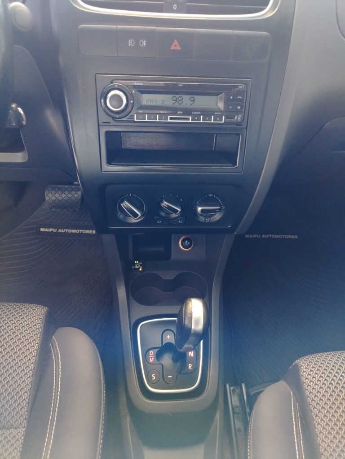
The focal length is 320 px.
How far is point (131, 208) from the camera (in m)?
0.41
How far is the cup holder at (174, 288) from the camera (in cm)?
61.9
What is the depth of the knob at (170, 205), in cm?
42.7
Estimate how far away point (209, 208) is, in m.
0.42
